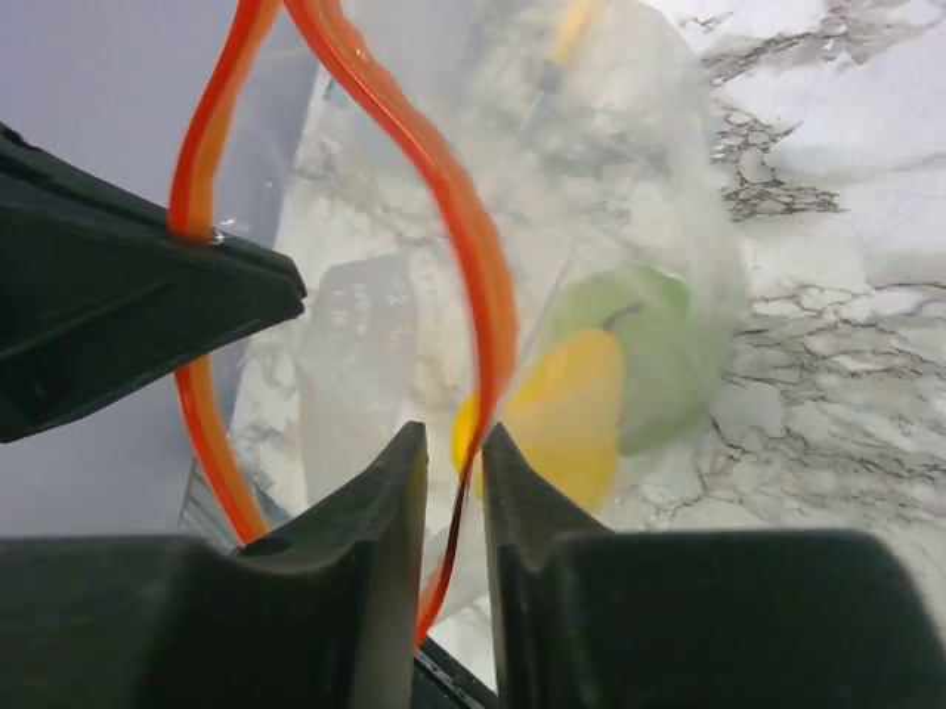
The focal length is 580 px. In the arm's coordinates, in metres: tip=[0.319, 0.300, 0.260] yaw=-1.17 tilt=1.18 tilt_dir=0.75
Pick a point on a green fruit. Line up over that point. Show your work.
Green fruit: at (671, 353)
Where the gripper would land: (736, 449)
Gap right in the image: about -0.031 m
Gap up in the image: about 0.059 m
Image right, in the arm's axes = (cos(yaw), sin(yaw)) = (cos(-1.17), sin(-1.17)) = (0.390, -0.921)
Image up, in the arm's axes = (-sin(yaw), cos(yaw)) = (0.921, 0.390)
Move = gap right * image right + gap up * image up = -0.031 * (0.390, -0.921) + 0.059 * (0.921, 0.390) = (0.042, 0.052) m
Goal = tip + move = (0.319, 0.300) + (0.042, 0.052) = (0.361, 0.352) m
Length of the move = sqrt(0.042^2 + 0.052^2) = 0.067 m
Lined up before the move (within 0.02 m)? 0.067 >= 0.02, so no
